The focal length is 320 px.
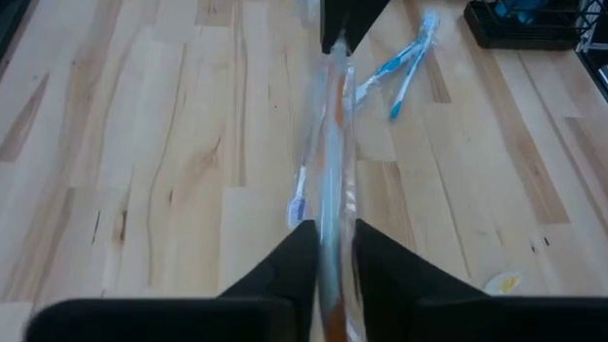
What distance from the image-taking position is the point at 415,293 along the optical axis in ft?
0.192

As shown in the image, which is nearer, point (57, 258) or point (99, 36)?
point (57, 258)

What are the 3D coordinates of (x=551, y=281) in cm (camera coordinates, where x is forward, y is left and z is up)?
(29.0, -23.1, -10.3)

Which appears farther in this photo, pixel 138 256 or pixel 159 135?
pixel 159 135

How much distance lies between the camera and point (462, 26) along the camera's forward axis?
454 mm

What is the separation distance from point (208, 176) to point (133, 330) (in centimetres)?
26.9

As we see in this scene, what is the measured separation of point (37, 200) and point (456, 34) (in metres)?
0.520

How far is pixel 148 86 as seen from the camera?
1.091ft

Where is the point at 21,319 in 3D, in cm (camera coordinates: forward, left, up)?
(22.3, 20.1, -10.6)

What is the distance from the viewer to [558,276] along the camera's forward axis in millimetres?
294

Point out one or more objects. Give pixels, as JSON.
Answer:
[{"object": "wrapped orange toothbrush", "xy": [335, 152]}]

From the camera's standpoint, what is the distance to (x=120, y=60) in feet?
1.130

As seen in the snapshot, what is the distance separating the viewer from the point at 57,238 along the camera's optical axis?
25.1 centimetres

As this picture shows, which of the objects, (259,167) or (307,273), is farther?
(259,167)

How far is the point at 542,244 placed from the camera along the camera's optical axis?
30.7 cm

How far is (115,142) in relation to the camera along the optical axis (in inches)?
11.72

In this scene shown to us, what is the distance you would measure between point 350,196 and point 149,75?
0.248m

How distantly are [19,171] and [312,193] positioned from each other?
25.7cm
